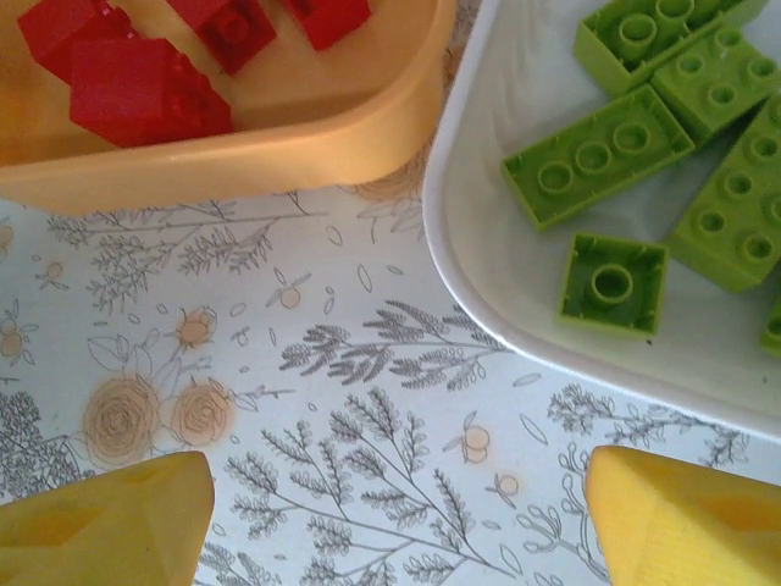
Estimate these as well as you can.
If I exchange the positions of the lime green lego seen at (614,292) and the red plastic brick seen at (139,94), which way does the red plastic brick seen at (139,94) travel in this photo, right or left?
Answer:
right
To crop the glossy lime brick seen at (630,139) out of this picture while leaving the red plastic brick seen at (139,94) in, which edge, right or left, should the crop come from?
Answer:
right
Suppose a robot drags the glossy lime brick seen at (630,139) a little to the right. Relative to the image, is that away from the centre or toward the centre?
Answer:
away from the centre
